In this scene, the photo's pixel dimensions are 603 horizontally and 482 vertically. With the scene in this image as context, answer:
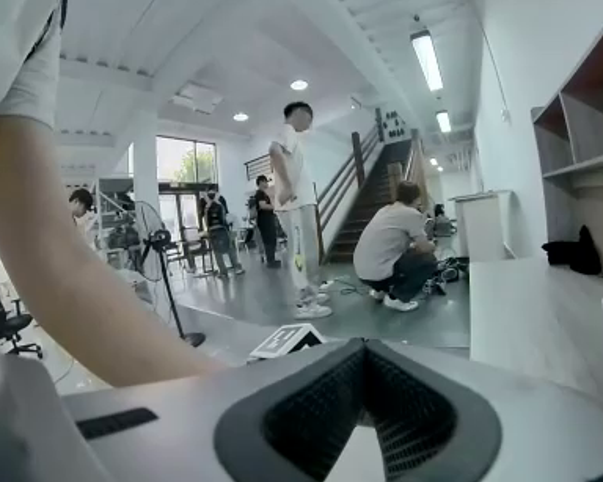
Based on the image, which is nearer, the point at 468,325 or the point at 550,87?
the point at 550,87

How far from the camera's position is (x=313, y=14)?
1.476m

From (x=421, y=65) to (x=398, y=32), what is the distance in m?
0.449

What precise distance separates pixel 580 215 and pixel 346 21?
2301mm

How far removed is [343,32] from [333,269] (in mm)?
2791

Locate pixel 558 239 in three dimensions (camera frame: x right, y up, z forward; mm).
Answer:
(929, -11, 548)

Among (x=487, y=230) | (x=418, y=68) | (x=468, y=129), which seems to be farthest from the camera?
(x=468, y=129)

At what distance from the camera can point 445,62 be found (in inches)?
85.42

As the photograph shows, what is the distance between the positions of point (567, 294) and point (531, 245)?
1216 mm

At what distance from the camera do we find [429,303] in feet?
5.030

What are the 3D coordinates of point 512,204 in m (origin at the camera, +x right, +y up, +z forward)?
(1.869, 0.312, 1.560)

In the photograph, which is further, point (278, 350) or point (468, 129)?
point (468, 129)

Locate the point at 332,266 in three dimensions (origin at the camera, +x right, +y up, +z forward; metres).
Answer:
(0.442, -0.374, 3.493)

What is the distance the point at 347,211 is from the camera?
161.69 inches

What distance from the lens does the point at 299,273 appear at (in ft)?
6.259

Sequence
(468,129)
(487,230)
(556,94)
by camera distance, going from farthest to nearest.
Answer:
1. (468,129)
2. (487,230)
3. (556,94)

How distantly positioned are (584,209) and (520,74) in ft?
3.060

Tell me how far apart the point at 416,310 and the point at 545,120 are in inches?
53.92

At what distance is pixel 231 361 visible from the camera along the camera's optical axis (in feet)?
6.117

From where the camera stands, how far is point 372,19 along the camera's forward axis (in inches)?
66.67

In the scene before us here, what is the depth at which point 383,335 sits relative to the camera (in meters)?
1.291

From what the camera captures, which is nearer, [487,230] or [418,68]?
[487,230]

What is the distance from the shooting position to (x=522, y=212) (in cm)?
130.7
